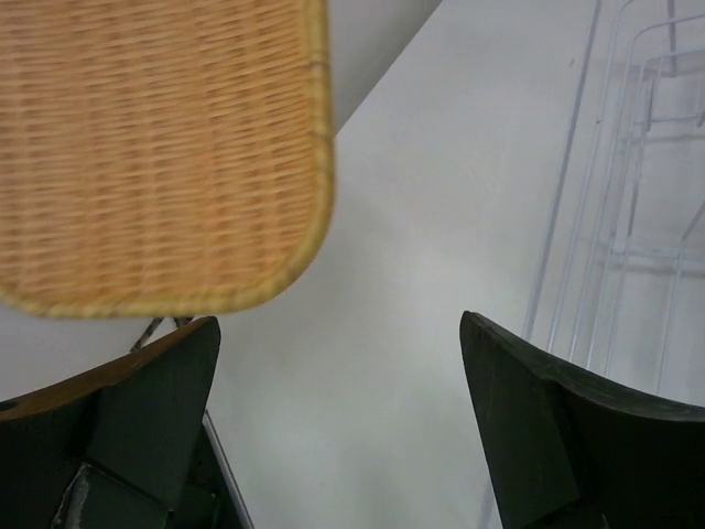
Would you be wrong to say the dish rack at column 618, row 303 is in neither the centre nor the left of the picture?
A: no
B: yes
=> A
Suppose the lens faces north horizontally: is the dish rack at column 618, row 303 more to the east or west of the image centre?
A: east
B: west
=> A
